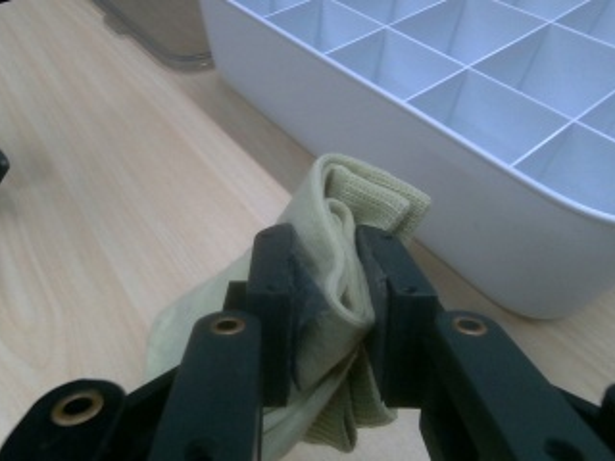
What's the distance between the point at x=73, y=152 and the point at x=10, y=291 (mm)?
=> The distance is about 106 millimeters.
Distance from camera: which is greater, the white divided tray near x=416, y=125 or the point at x=181, y=29?
=> It's the point at x=181, y=29.
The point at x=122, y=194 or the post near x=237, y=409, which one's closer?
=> I can't find the post in this picture.
